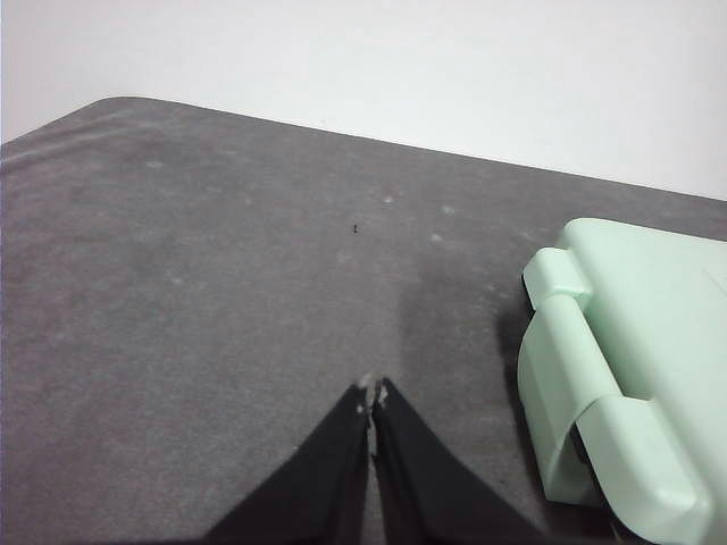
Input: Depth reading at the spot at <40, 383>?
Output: Around 26.5 cm.
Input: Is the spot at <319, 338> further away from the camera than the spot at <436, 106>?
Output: No.
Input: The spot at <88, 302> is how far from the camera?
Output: Around 32.3 cm.
